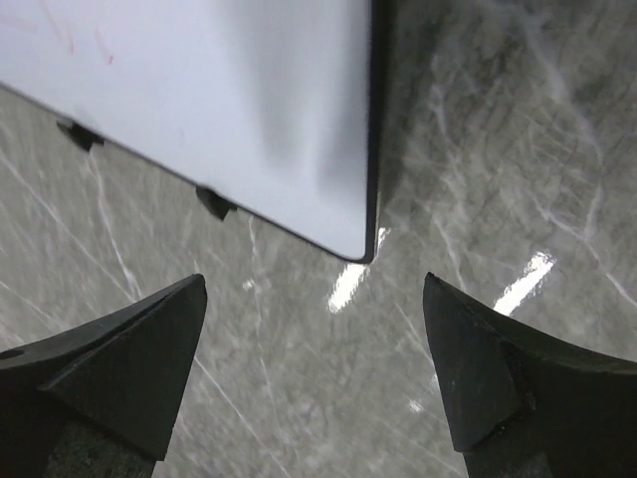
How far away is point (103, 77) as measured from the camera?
0.697 ft

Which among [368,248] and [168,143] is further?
[168,143]

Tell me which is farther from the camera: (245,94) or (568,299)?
(568,299)

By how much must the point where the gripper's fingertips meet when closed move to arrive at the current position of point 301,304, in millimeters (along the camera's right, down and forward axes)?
(-15, 35, 160)

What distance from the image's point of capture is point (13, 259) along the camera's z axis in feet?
1.668

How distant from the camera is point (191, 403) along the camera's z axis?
17.16 inches

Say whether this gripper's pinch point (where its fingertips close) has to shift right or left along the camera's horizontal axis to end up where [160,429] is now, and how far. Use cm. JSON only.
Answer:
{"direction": "left", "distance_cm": 4.2}

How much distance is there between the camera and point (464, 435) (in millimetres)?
104

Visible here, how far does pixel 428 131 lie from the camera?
0.219 meters

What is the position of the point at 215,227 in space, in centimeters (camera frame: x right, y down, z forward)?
(-9.1, -0.8, 32.1)

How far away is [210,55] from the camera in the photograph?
147mm

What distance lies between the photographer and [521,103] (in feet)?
0.639

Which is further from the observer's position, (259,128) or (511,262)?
(511,262)

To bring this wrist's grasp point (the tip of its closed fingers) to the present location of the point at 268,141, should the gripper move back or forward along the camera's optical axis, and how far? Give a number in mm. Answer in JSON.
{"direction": "forward", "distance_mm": 25}

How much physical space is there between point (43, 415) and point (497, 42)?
0.221m

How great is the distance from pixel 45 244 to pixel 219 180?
34.4 cm

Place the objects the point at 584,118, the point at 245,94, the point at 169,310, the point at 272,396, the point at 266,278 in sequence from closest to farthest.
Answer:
the point at 169,310, the point at 245,94, the point at 584,118, the point at 266,278, the point at 272,396

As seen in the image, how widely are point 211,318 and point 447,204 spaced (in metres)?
0.244

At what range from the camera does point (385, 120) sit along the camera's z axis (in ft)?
0.749

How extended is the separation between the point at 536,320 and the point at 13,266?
61.4cm

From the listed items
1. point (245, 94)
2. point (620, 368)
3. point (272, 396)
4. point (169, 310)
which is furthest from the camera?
point (272, 396)

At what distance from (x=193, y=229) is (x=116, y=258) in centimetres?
12.6

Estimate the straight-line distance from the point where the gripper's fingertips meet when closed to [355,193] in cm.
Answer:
4.5

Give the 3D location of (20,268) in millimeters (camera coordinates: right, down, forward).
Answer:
(-403, 41, 509)

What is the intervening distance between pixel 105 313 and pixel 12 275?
191 mm

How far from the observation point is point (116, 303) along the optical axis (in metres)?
0.431

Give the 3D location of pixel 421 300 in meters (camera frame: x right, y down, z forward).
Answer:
(0.063, 0.042, 0.260)
